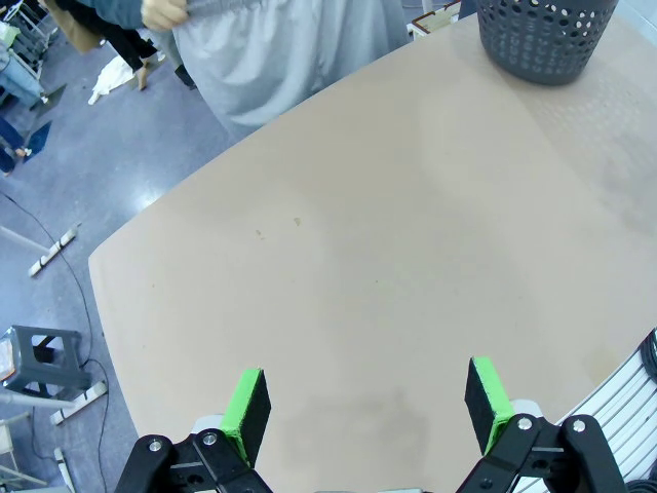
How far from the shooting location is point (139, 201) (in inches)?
68.22

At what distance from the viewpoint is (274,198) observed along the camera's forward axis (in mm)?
521

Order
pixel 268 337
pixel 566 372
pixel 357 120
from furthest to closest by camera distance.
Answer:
pixel 357 120 > pixel 268 337 > pixel 566 372

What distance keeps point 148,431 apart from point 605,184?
742 mm

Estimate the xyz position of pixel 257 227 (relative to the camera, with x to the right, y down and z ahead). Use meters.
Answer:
(-0.099, -0.034, 0.514)

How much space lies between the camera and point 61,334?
145.2 cm

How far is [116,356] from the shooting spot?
50.4cm

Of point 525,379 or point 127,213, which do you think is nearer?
point 525,379

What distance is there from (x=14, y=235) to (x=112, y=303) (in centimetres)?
166.3

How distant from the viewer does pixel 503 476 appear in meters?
0.067

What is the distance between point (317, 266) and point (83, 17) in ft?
7.260

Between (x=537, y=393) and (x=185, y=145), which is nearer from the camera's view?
(x=537, y=393)

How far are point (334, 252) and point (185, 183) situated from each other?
0.285 metres

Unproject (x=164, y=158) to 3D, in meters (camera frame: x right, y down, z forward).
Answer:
(-0.856, -0.489, 1.784)

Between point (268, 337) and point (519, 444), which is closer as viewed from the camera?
point (519, 444)

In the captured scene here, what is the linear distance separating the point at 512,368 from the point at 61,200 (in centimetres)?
251.5

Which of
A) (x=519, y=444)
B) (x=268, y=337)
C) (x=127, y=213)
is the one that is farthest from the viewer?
(x=127, y=213)

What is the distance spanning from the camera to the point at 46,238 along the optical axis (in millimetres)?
1867

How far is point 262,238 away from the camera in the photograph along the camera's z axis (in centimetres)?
50.6

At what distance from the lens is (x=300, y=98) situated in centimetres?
61.0

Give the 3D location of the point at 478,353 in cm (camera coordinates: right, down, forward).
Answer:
(17.4, 11.8, 39.2)

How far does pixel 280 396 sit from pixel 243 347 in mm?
81

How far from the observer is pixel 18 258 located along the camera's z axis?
190.3 cm
